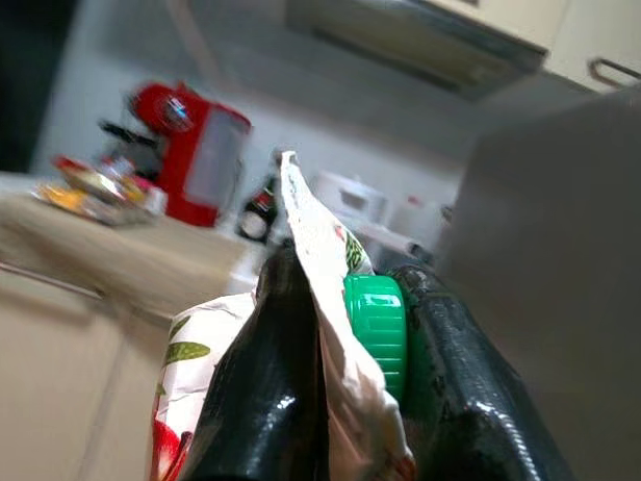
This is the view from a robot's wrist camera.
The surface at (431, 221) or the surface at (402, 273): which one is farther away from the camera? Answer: The surface at (431, 221).
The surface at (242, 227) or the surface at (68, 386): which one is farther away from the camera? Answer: The surface at (242, 227).
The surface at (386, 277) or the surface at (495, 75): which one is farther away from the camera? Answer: The surface at (495, 75).
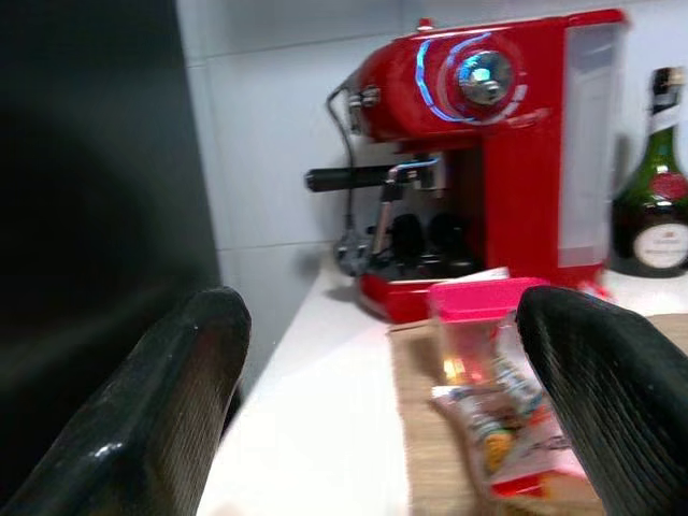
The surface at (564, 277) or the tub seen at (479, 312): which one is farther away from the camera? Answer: The surface at (564, 277).
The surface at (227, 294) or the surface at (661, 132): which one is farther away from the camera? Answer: The surface at (661, 132).
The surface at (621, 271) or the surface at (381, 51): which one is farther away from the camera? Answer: The surface at (621, 271).
